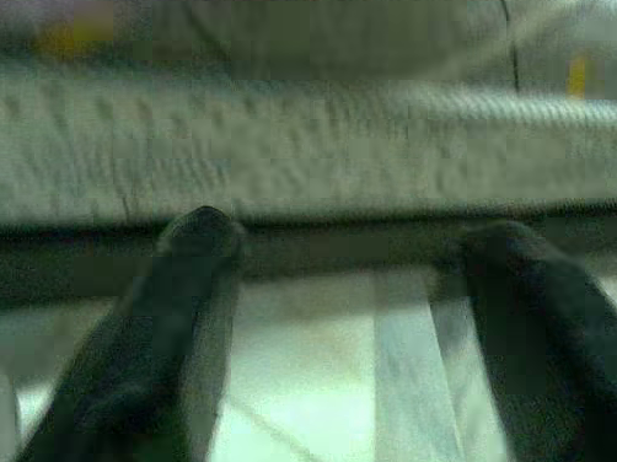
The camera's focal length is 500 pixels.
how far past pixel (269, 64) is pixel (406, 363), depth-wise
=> 42.3 centimeters
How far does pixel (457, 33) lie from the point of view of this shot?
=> 20.4 centimeters
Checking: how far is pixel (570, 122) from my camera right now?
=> 28.3 centimeters
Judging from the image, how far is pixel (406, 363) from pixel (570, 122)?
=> 39.8 centimeters
